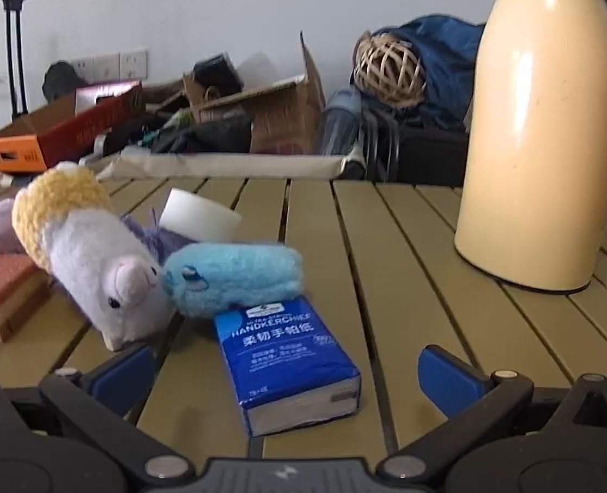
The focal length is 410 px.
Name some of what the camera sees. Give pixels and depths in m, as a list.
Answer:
- cream jug [543, 132]: 0.249 m
- blue handkerchief pack [292, 366]: 0.171 m
- white tape roll [200, 217]: 0.287 m

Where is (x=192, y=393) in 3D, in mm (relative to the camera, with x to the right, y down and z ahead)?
(-55, 73, 188)

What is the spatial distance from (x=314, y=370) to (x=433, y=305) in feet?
0.438

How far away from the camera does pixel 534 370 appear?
0.666 feet

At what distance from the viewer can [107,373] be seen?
0.096 m

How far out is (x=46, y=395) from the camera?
0.231 ft

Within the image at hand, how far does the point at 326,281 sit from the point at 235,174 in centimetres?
35.5

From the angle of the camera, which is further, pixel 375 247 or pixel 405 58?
pixel 405 58

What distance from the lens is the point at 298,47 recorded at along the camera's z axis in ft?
3.304

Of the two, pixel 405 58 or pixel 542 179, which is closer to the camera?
pixel 542 179

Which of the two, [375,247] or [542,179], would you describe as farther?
[375,247]

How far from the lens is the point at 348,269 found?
31.8cm

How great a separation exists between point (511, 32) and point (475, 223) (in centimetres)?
16.1

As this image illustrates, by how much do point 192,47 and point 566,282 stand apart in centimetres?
106.5

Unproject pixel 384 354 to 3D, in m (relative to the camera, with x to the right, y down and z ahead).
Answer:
(0.046, 0.062, 0.222)

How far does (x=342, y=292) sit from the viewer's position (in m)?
0.286

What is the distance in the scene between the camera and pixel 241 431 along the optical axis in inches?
6.56

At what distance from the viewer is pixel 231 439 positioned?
0.531 feet
